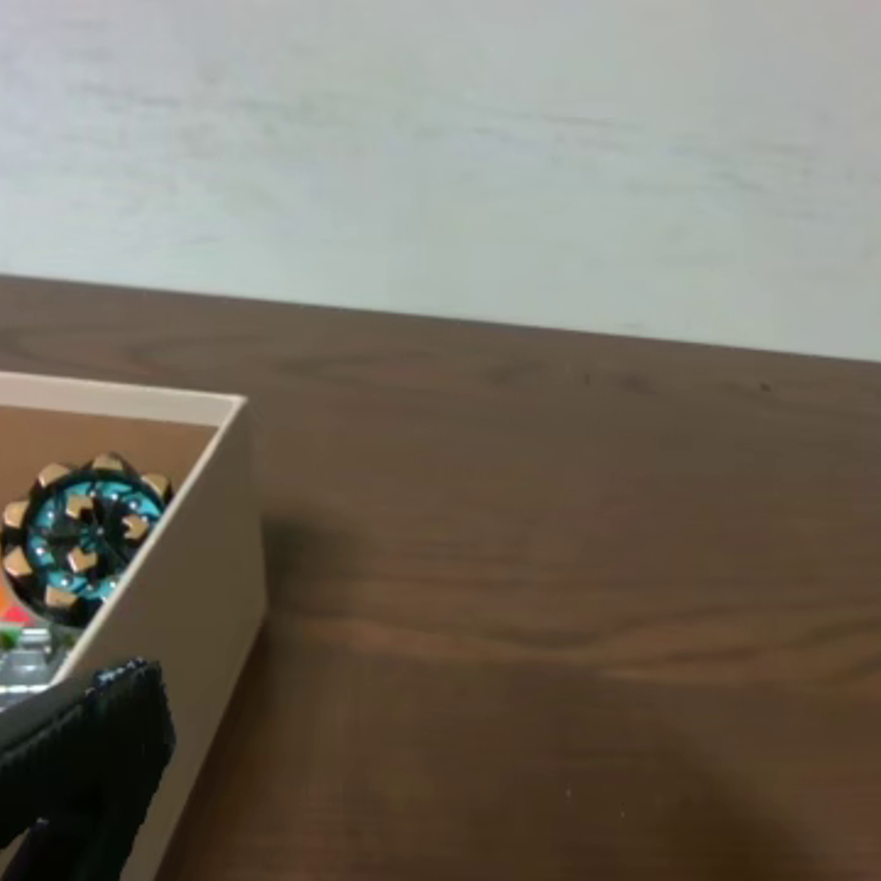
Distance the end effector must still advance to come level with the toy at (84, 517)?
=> 4.8 in.
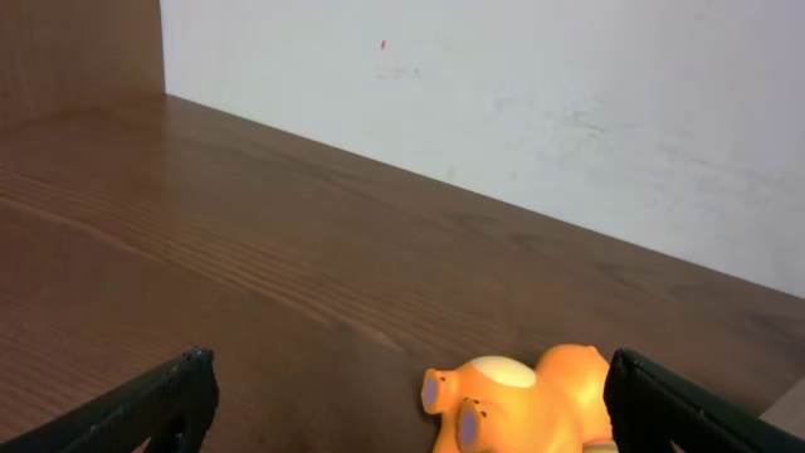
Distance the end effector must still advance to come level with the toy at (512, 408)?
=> 3.2 in.
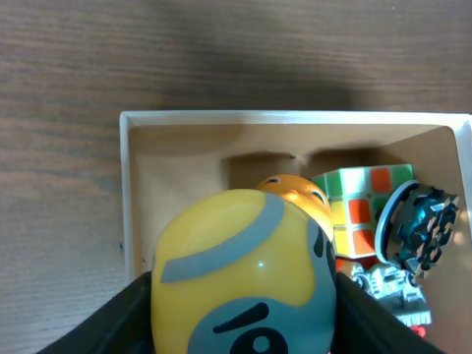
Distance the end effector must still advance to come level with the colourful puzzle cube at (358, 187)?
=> 4.4 in.
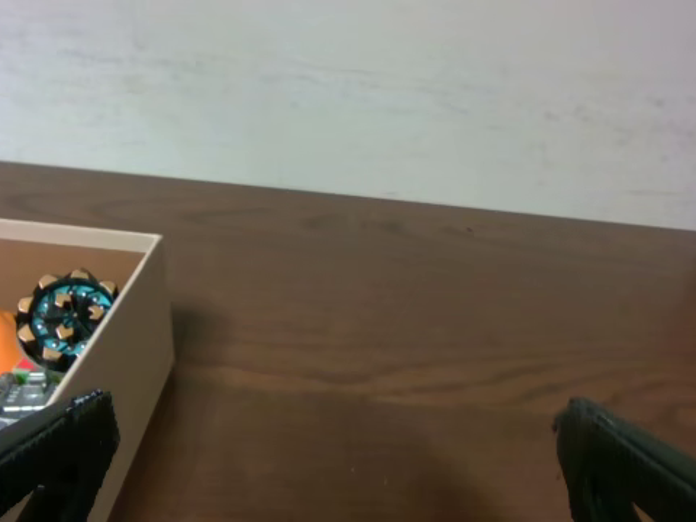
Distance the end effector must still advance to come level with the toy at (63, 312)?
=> 4.7 in.
